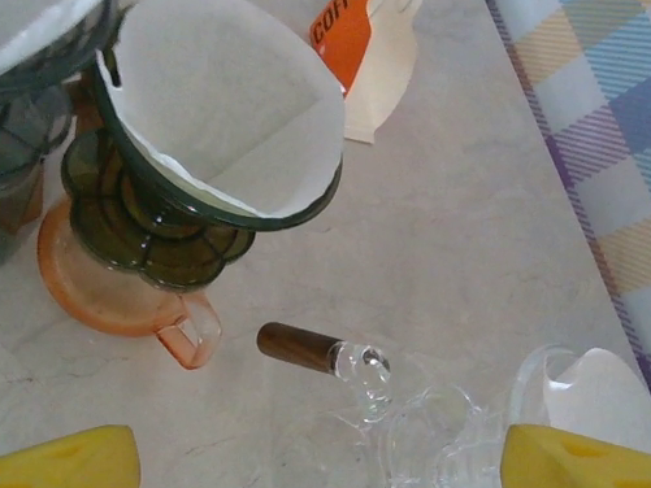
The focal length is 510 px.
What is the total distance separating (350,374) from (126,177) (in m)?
0.15

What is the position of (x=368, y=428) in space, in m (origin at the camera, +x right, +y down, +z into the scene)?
(0.032, 0.139, 0.378)

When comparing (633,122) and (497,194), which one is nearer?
(497,194)

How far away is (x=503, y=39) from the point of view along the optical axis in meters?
0.85

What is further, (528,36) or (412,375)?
(528,36)

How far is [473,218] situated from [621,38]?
40.2cm

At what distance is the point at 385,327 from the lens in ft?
1.40

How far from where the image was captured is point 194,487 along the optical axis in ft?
0.96

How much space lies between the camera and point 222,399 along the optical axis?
322 mm

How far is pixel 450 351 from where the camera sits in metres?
0.46

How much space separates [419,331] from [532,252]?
239 mm

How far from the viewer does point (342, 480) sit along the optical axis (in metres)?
0.35

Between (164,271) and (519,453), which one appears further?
(164,271)

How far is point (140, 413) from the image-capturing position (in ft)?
0.95

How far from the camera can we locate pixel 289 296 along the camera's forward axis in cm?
38.4

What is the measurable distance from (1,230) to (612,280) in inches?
29.90

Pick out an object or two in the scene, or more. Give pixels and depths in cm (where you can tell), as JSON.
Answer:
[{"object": "glass dripper", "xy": [428, 479]}, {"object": "filter", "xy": [603, 395], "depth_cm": 19.7}]

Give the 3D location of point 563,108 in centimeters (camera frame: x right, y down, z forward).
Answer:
(36.7, -21.0, 79.6)
